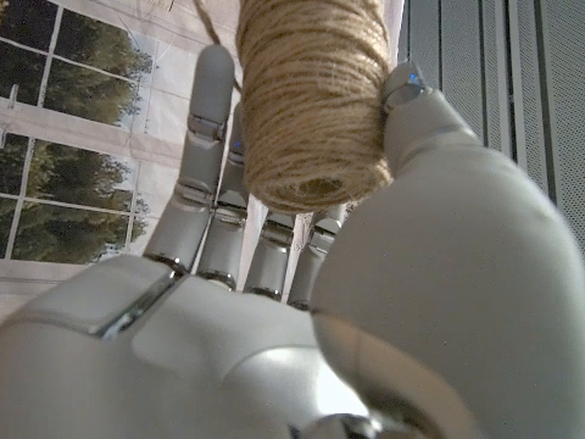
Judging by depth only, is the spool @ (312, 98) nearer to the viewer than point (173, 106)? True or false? True.
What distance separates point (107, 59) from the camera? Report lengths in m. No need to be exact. Approximately 0.41 m.
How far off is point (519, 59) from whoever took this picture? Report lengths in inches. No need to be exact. Approximately 43 in.
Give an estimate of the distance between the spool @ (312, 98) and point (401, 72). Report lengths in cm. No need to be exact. Approximately 3 cm.
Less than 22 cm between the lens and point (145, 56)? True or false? False.
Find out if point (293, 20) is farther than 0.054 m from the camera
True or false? True.
